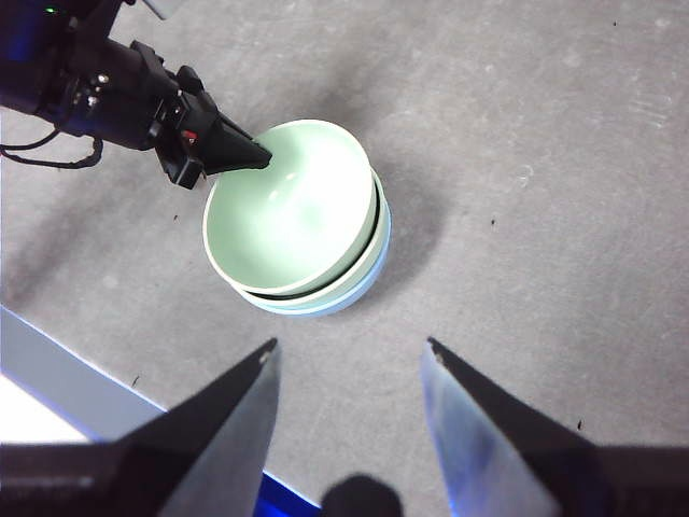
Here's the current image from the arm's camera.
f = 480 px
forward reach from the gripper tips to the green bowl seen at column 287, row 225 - 26.8 centimetres
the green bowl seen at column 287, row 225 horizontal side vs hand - left
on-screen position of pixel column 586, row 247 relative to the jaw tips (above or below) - above
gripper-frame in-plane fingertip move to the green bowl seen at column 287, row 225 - 5.3 centimetres to the left and 4.8 centimetres down
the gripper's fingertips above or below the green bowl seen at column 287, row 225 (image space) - below
